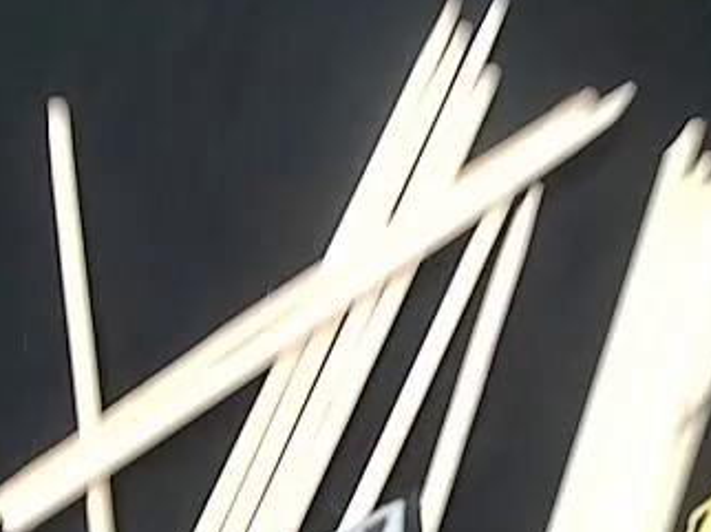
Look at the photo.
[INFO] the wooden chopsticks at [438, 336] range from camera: 25 cm.
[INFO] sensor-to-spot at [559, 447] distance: 24 cm.
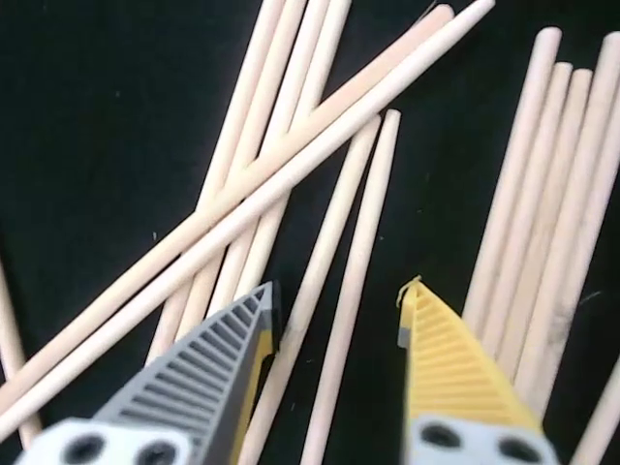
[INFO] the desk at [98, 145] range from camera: 14 cm.
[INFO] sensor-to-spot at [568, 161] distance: 12 cm.
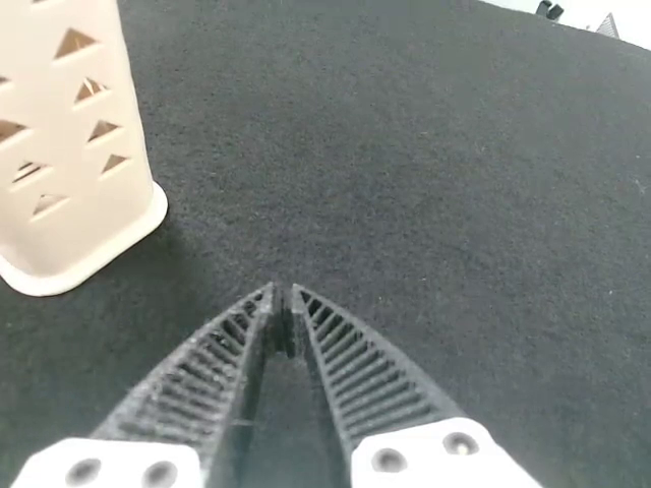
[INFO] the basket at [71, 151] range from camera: 15 cm.
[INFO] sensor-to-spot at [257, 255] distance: 20 cm.
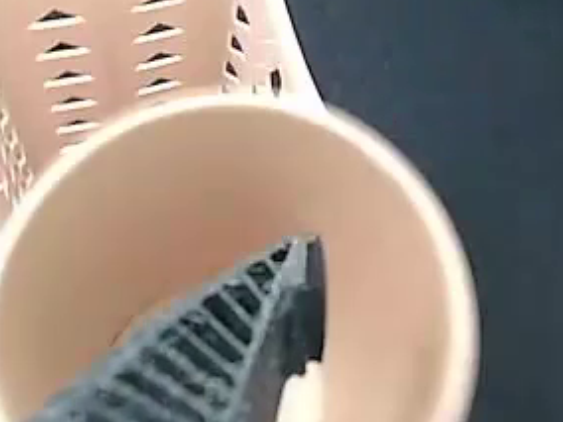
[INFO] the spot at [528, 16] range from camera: 40 cm.
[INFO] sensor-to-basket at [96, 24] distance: 25 cm.
